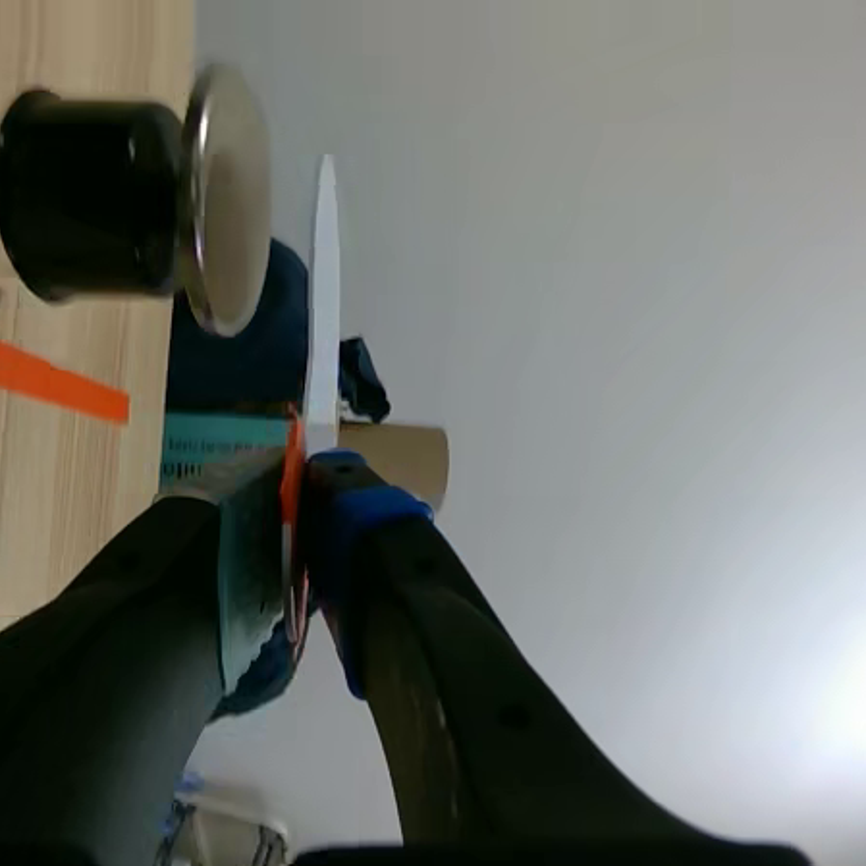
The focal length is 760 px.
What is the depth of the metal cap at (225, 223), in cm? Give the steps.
Actual size: about 4.6 cm
Endpoints: (221, 334), (232, 66)
Size in the image = sqrt((232 - 221)^2 + (334 - 66)^2) = 268 px
Distance = focal length * actual size / size in the image = 760 * 4.6 / 268 = 13.0 cm
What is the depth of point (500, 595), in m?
1.398
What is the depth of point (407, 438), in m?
0.651
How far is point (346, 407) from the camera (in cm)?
65.6
